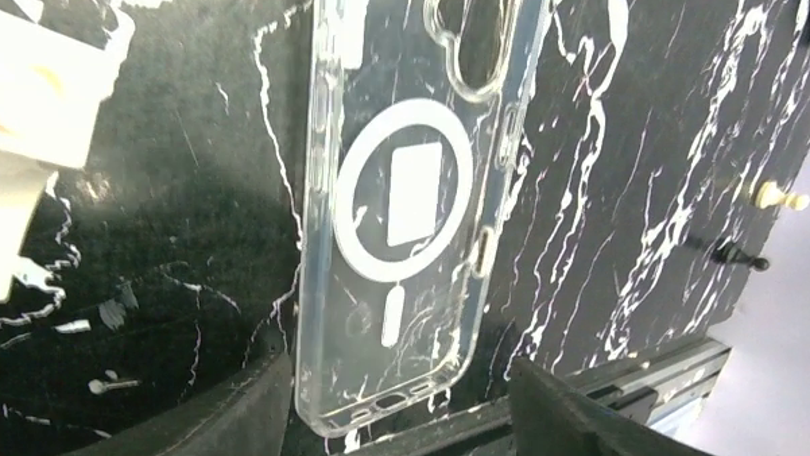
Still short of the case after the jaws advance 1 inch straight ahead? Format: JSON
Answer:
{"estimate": true}
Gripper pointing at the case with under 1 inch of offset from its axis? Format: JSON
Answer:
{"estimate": false}
